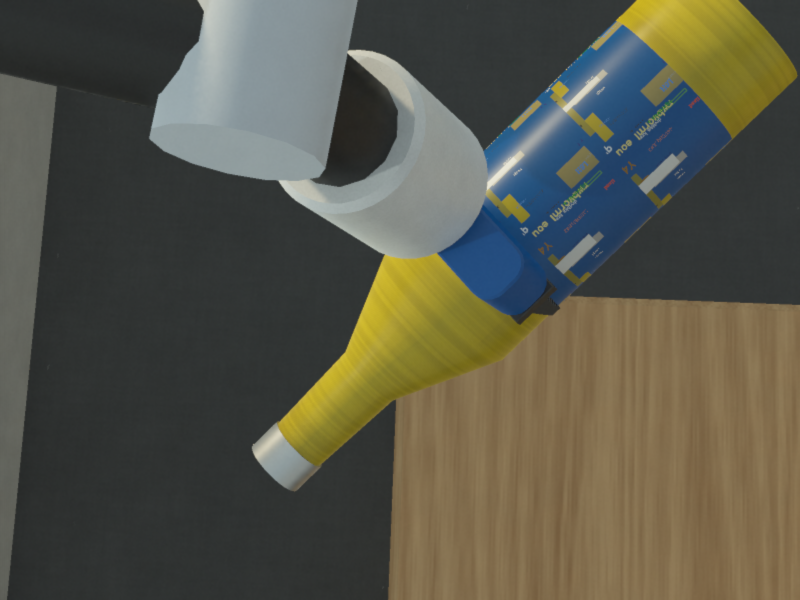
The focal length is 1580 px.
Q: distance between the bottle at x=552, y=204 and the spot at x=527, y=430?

39.7 centimetres

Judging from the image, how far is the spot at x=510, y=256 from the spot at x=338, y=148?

Just about 11.1 centimetres.

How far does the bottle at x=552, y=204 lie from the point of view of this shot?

Roughly 69.6 centimetres from the viewpoint.

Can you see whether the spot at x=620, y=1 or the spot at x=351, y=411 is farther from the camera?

The spot at x=620, y=1 is the more distant one.

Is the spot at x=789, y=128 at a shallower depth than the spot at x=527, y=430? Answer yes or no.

No.

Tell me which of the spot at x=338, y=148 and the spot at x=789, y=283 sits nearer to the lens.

The spot at x=338, y=148 is nearer.

